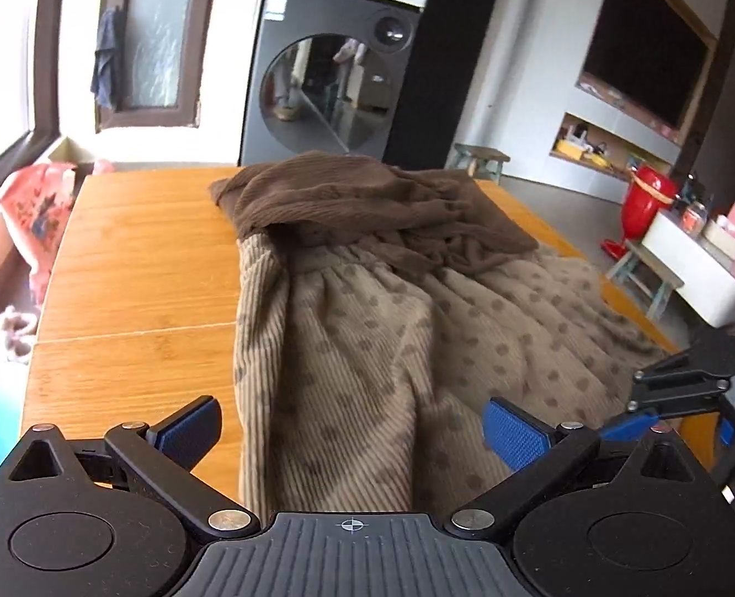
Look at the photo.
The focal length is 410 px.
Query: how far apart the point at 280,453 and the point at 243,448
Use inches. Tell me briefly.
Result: Roughly 0.8 in.
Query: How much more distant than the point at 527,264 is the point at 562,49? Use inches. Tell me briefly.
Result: Looks like 64.3 in.
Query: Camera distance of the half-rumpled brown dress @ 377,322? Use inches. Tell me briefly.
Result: Approximately 11.3 in.
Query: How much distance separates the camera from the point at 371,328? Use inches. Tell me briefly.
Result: Looks like 11.2 in.
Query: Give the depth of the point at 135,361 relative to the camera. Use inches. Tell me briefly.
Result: Maybe 8.8 in.
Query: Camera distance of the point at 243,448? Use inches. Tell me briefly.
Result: Its depth is about 7.5 in.
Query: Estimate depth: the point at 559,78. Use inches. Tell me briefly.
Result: I'd estimate 85.2 in.
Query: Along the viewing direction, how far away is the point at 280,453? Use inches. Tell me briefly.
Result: That's 7.9 in.
